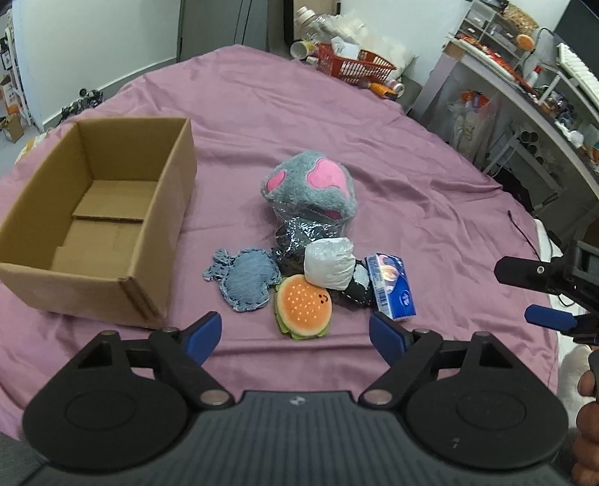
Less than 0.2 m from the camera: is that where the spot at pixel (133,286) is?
yes
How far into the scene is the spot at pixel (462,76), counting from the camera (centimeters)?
approximately 72.5 cm
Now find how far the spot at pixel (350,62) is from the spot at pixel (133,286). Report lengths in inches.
approximately 26.5 in
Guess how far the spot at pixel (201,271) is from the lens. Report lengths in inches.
approximately 10.4 in
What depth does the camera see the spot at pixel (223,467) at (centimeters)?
approximately 3.8 cm
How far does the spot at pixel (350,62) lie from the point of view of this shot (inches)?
approximately 22.1 in
